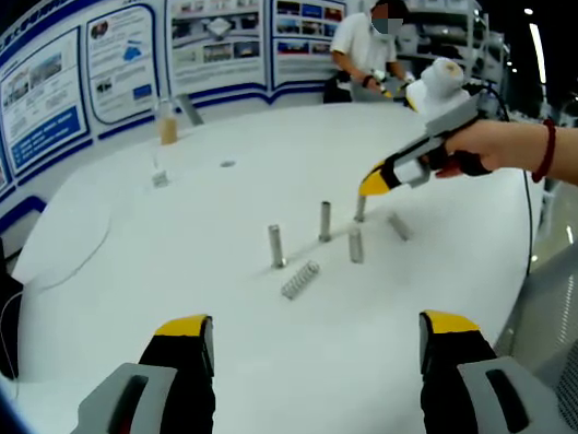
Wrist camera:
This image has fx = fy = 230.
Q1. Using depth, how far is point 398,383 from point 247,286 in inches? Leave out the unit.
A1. 7.5

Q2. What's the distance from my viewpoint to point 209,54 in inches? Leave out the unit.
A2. 64.6

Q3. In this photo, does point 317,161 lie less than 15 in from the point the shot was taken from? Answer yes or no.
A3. no

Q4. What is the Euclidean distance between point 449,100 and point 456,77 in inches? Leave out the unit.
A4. 1.1

